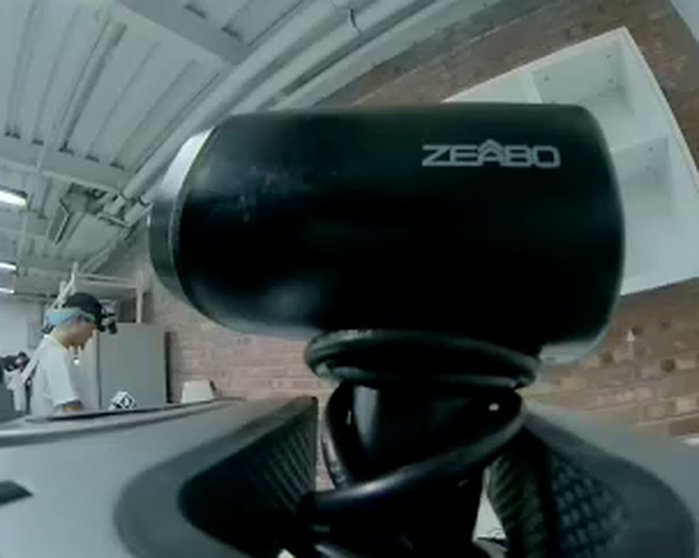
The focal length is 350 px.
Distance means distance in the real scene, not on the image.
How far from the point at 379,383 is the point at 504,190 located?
5.8cm

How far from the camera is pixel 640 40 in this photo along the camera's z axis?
772 mm

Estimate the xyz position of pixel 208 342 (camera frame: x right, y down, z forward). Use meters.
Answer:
(-0.939, 0.430, 2.322)

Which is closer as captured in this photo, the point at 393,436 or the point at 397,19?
the point at 393,436

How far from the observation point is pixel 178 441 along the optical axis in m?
0.076

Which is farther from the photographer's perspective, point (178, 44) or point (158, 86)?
point (158, 86)

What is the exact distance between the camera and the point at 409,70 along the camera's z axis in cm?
143.4

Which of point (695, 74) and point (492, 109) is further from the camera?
point (695, 74)

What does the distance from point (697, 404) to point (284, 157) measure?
119.3 cm

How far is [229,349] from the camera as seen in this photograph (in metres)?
2.140

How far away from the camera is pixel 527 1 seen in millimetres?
1057

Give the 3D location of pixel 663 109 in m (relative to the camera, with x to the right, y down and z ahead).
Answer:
(0.713, -0.378, 0.544)

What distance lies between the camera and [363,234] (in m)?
0.082

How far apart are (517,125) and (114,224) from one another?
13.654 feet

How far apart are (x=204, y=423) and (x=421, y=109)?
0.334ft

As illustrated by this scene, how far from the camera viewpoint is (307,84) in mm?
1659

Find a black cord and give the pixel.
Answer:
(409, 515)

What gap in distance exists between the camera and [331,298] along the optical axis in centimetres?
9.0
